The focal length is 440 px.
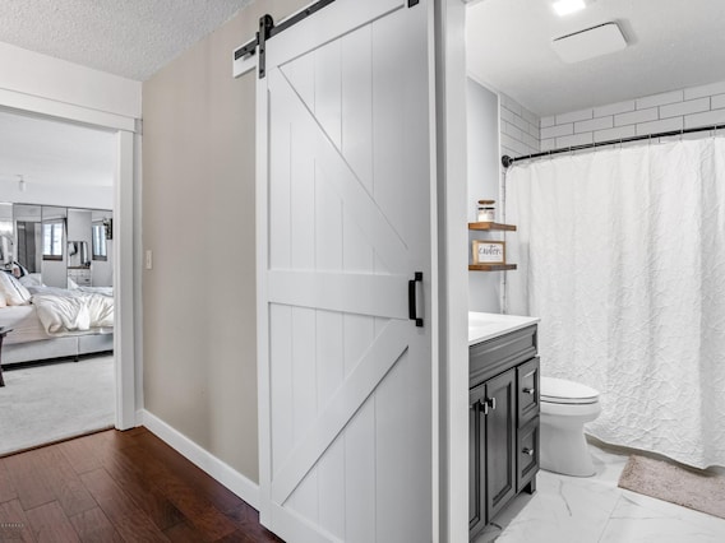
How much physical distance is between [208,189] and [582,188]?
2.32 meters

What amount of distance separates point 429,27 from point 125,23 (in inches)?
70.9

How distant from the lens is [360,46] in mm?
1487

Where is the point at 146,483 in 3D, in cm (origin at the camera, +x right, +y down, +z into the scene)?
(-111, 109, 223)

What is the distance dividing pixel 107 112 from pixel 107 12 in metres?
0.86

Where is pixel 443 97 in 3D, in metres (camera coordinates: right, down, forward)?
(0.24, -0.53, 1.33)

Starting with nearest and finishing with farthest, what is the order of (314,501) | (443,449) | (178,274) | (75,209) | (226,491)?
(443,449), (314,501), (226,491), (178,274), (75,209)

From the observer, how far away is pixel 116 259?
2.91m

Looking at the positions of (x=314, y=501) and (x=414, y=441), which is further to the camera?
(x=314, y=501)

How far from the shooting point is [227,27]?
222cm

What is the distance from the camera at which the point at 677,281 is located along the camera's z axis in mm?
2530

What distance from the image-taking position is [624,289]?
2.71 meters

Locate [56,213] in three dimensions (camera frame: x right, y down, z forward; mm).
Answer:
(-5064, -962, 7198)

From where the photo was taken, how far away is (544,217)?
2994mm

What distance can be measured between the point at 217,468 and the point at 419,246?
172 centimetres

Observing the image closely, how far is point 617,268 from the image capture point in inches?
108

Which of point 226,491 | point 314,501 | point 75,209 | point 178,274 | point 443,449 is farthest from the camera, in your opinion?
point 75,209

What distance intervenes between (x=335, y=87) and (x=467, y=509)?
1.51 m

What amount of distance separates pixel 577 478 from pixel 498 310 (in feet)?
3.74

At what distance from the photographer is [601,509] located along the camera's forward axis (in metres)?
2.07

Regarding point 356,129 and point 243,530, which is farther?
point 243,530

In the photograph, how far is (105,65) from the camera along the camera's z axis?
8.97 feet

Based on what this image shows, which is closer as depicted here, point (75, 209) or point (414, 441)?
point (414, 441)
